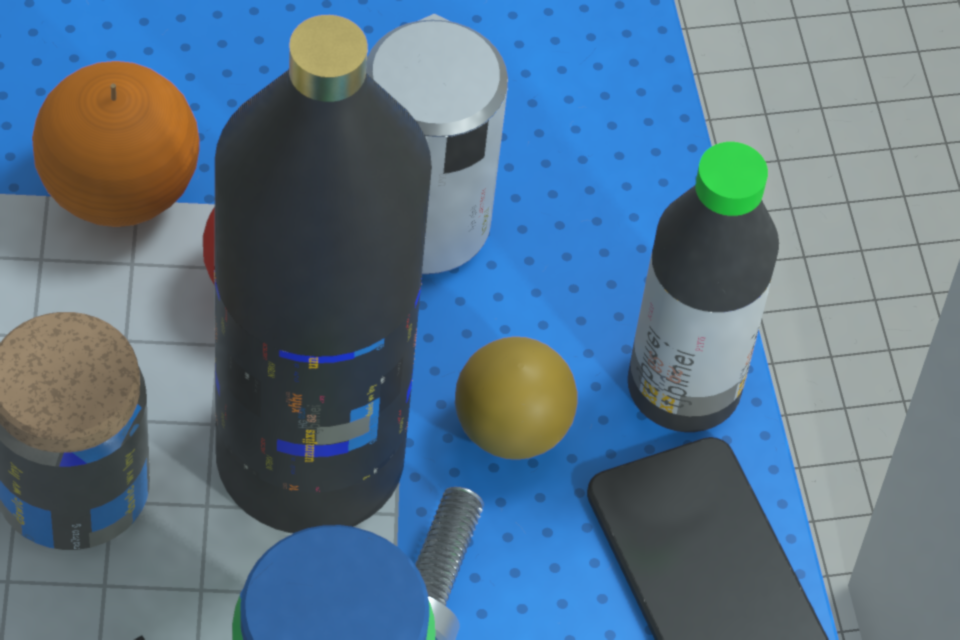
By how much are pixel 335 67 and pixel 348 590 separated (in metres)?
0.22

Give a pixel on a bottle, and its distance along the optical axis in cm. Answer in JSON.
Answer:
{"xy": [317, 286], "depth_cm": 132.0}

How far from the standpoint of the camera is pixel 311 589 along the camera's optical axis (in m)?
1.33

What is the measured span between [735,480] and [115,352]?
29.9 cm

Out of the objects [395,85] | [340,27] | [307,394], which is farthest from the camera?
[395,85]

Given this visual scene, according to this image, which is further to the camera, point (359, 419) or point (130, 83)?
point (130, 83)

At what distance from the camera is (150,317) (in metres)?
1.55

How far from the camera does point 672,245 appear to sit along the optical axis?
1.44 meters

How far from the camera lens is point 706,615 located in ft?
4.85

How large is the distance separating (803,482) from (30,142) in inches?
44.15

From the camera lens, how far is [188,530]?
4.898 ft

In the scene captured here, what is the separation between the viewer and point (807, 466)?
8.543 ft

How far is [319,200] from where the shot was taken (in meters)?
1.29

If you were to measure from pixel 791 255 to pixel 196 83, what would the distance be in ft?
3.79

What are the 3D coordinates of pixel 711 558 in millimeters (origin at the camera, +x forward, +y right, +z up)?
(1495, 106, -109)

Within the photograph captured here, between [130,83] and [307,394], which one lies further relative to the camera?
[130,83]

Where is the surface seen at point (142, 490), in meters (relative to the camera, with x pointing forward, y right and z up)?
(1.477, -0.152, -0.077)

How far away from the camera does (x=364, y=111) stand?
4.192 feet
